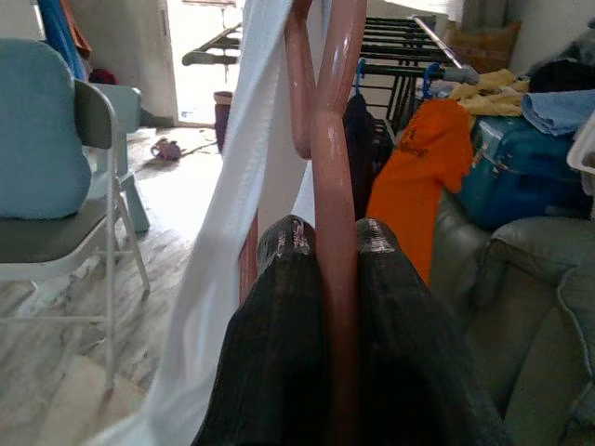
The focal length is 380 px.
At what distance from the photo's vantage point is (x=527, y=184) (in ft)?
2.768

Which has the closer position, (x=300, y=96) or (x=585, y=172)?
(x=300, y=96)

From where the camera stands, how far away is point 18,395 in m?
0.942

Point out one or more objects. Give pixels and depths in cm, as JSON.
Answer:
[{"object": "pink stem", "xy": [337, 186], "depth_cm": 7.7}]

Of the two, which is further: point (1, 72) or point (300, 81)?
point (1, 72)

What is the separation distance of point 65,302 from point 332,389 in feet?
4.631

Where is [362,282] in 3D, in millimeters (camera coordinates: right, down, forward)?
(12, 12, 69)

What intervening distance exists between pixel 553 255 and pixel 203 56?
72.9 cm

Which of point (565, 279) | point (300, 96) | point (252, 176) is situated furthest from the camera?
point (565, 279)

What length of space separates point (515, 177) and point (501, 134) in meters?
0.111

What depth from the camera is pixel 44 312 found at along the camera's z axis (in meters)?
1.184

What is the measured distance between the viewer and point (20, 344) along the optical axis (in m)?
1.078

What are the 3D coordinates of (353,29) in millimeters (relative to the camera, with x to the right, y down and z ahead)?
(13, -43, 85)

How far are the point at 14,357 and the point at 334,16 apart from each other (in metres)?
1.313

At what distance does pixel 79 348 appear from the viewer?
1070 millimetres

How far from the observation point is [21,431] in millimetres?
871

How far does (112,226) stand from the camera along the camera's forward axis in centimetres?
100.0

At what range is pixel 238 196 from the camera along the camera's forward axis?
0.483ft
